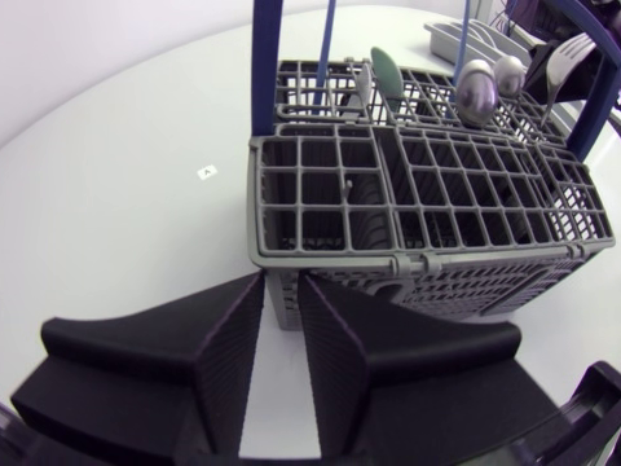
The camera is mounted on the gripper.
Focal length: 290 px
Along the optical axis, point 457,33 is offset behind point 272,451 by 284 mm.
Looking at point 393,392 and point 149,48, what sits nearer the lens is point 393,392.
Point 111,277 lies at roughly 209 mm from the camera.
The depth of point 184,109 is 331 mm.
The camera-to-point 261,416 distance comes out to 167 mm.
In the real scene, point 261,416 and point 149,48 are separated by 614 mm, point to point.
